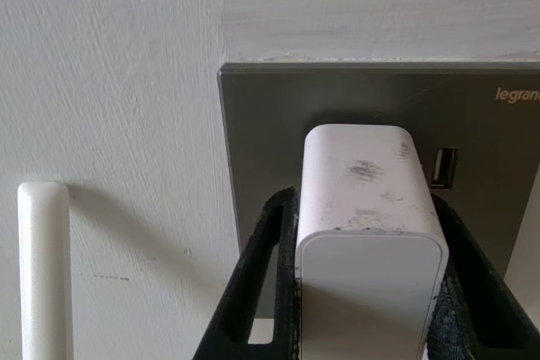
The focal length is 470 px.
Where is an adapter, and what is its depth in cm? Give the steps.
Pixel: (369, 275)
Opposite edges: (296, 269), (445, 269)
Apparent span = 445 - 296 = 149 px
True span ≈ 3.1 cm
Distance from the camera = focal length * true span / apparent span = 470 * 3.1 / 149 = 9.8 cm
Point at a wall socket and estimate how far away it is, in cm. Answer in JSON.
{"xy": [388, 103], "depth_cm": 12.2}
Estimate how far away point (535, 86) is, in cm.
11.7
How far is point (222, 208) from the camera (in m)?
0.154
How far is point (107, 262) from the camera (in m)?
0.171
